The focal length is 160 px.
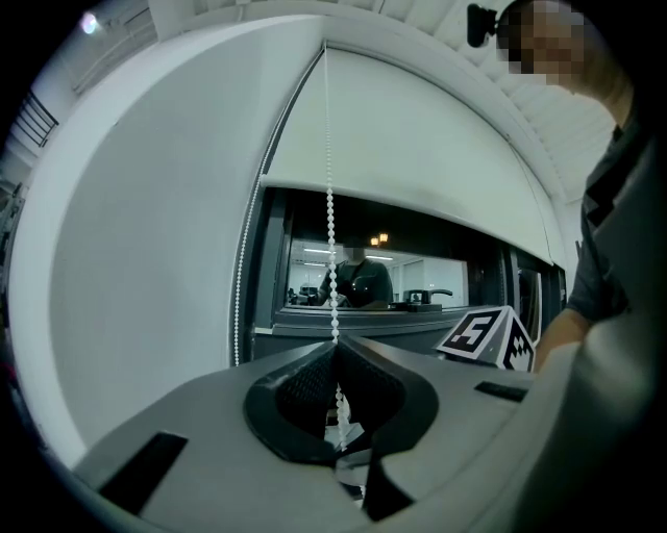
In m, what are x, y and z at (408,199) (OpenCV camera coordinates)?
(0.148, -0.130, 0.283)

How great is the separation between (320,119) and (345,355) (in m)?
0.45

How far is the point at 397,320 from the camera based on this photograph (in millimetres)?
336

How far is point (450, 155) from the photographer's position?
360mm

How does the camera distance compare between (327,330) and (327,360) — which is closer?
(327,360)

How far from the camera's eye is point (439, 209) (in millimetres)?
295

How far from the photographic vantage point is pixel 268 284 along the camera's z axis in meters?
0.29

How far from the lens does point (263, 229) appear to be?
29.6cm

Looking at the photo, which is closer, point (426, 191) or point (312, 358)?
point (312, 358)

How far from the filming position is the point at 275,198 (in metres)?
0.32

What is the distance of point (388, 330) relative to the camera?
12.38 inches

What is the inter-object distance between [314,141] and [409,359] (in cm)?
37.8

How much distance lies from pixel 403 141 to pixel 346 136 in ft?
0.53

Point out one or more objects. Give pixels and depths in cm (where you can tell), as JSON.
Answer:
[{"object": "roller blind", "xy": [417, 146], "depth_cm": 33.4}, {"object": "chain", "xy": [332, 249]}]

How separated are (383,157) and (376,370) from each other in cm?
37.7

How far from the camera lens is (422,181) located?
1.001ft

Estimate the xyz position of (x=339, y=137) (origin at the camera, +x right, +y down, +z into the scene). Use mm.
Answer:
(12, -277, 289)

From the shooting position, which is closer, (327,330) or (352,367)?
(352,367)
